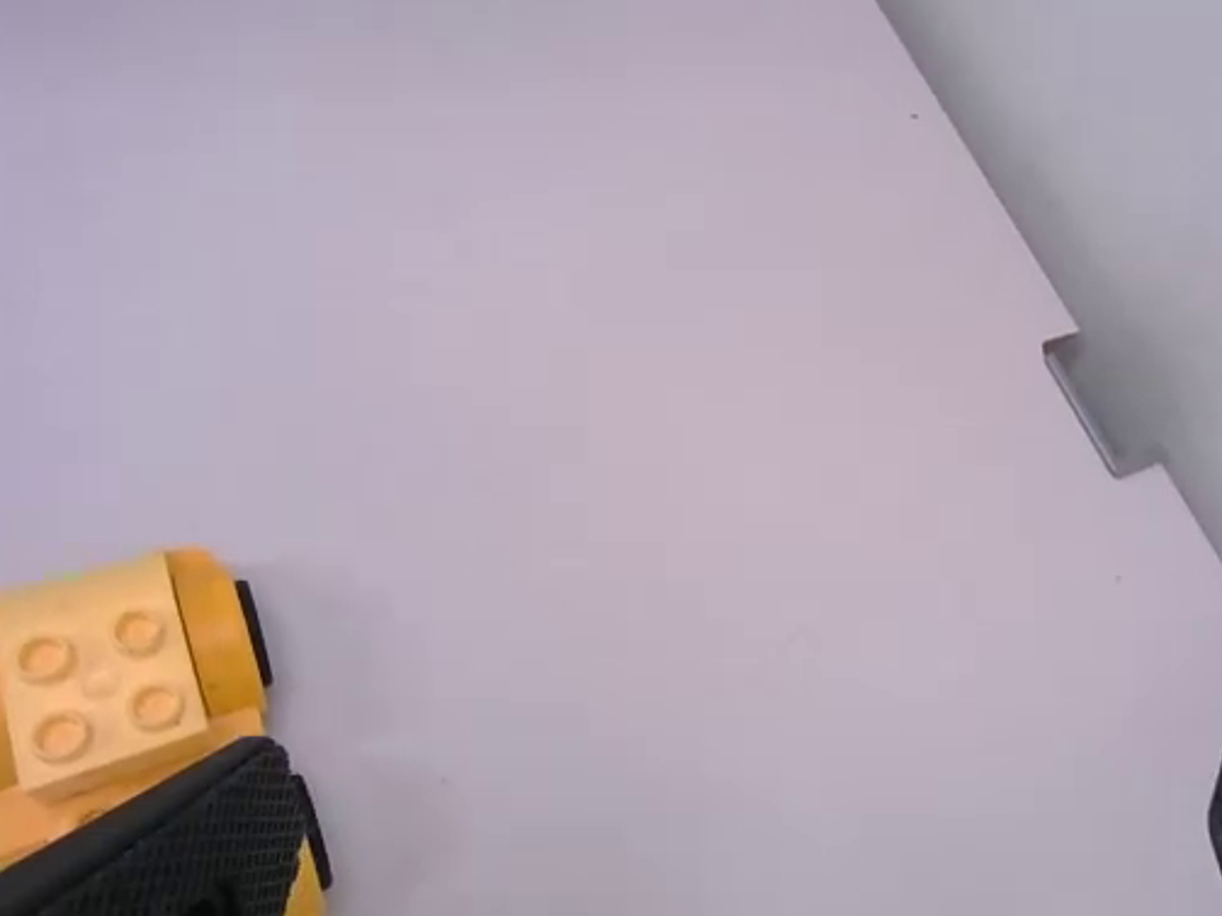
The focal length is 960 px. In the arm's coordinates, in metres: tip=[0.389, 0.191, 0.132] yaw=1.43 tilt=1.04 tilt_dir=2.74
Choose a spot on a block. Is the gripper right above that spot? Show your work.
Block: pixel (98, 681)
Spot straight below the gripper: (480, 907)
Error right in the image ≈ -0.086 m
Error up in the image ≈ 0.035 m
Image right, in the arm's axes = (cos(yaw), sin(yaw)) = (cos(1.43), sin(1.43)) = (0.140, 0.990)
Image up, in the arm's axes = (-sin(yaw), cos(yaw)) = (-0.990, 0.140)
Move = error right × image right + error up × image up = -0.086 × (0.140, 0.990) + 0.035 × (-0.990, 0.140) = (-0.047, -0.080) m
Goal = tip + move = (0.389, 0.191) + (-0.047, -0.080) = (0.342, 0.111) m
Length of the move = √((-0.047)² + (-0.080)²) = 0.093 m
Lined up (within 0.02 m)? 0.093 ≥ 0.02, so no
